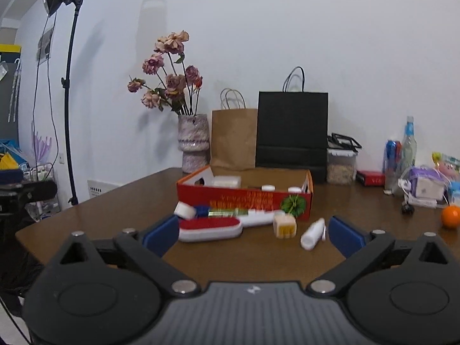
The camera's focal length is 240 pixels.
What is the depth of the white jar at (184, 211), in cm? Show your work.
Physical size ~ 4.6 cm
Opposite edges: (175, 207), (195, 216)
Apparent size = sqrt((195 - 175)**2 + (216 - 207)**2) = 22 px
Distance from the camera = focal length * physical size / apparent size = 240 * 4.6 / 22 = 50.2 cm
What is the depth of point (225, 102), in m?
0.988
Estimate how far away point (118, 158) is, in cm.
121.9
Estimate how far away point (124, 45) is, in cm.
108.2
